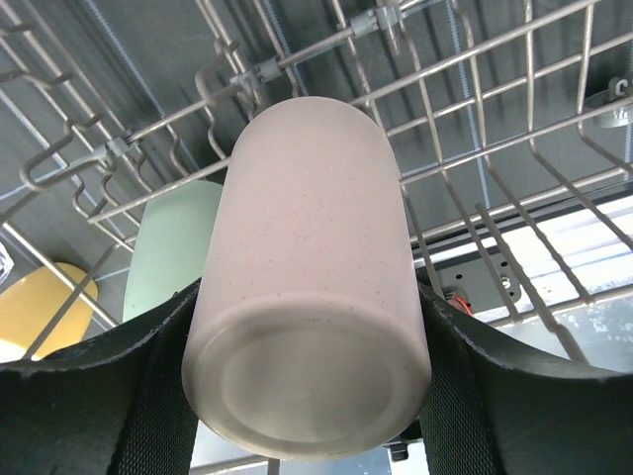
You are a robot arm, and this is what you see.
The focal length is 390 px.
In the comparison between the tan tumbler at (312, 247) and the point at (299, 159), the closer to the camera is the tan tumbler at (312, 247).
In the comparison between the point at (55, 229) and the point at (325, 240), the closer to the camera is the point at (325, 240).
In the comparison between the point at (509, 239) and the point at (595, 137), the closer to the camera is the point at (595, 137).
